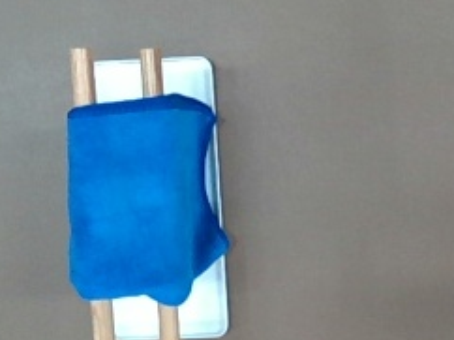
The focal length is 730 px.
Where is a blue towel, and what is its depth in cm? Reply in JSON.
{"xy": [149, 233], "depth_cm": 50.5}
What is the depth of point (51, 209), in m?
0.631
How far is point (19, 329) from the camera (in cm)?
64.2
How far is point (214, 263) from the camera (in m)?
0.631
